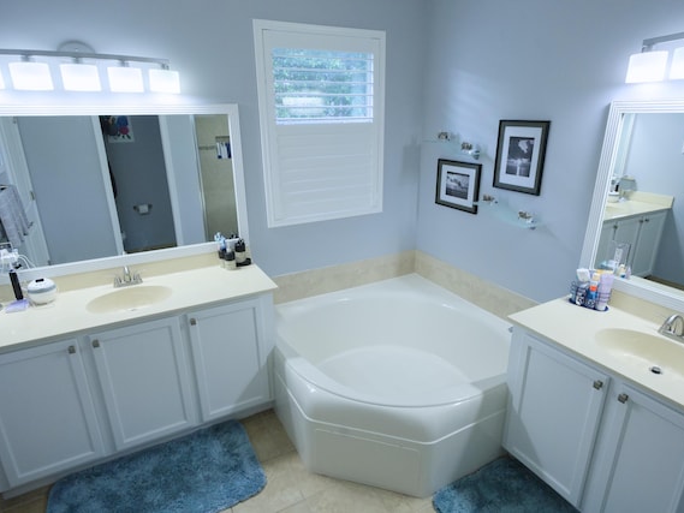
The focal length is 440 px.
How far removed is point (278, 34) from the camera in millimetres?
2460

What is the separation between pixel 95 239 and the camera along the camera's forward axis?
233 cm

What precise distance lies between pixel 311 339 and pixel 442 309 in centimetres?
90

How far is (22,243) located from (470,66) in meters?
2.64

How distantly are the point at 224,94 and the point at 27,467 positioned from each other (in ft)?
6.77

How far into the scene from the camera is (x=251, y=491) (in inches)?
81.9

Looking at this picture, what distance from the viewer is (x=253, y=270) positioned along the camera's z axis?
254 cm

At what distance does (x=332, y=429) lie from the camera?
2034 mm

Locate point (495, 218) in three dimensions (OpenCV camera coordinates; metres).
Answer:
(0.94, -0.24, 2.66)

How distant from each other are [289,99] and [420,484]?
219cm

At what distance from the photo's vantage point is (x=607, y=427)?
1669mm

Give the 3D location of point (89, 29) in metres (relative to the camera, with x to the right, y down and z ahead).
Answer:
(-1.19, -1.07, 2.06)

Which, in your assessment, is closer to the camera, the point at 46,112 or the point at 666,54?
the point at 666,54

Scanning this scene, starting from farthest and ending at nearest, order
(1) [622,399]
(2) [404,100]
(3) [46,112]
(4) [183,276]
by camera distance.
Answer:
(2) [404,100] > (4) [183,276] > (3) [46,112] > (1) [622,399]

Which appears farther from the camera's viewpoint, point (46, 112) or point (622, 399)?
point (46, 112)

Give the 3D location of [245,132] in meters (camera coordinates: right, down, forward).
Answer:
(-0.56, -0.72, 2.54)

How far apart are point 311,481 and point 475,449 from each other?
81 cm

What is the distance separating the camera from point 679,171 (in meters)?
1.82

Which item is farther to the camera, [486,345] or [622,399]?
[486,345]

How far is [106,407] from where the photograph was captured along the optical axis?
209 centimetres

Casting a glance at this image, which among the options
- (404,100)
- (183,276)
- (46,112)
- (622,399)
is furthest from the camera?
(404,100)

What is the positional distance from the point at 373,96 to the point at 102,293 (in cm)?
199

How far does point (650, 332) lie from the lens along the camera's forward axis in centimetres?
189
